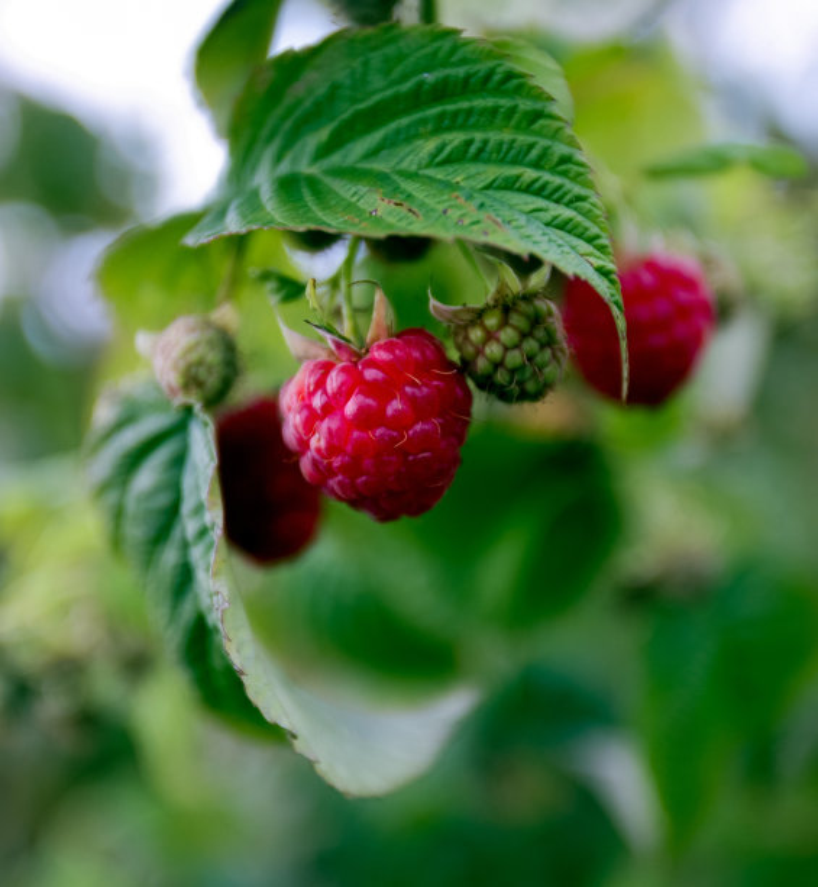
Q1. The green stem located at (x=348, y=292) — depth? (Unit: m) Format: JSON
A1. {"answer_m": 0.161}

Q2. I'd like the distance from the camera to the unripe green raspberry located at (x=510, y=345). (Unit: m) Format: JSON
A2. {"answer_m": 0.150}

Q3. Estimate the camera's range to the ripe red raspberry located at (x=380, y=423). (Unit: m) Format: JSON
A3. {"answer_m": 0.151}

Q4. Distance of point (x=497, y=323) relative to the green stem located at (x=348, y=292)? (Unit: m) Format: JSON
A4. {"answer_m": 0.019}

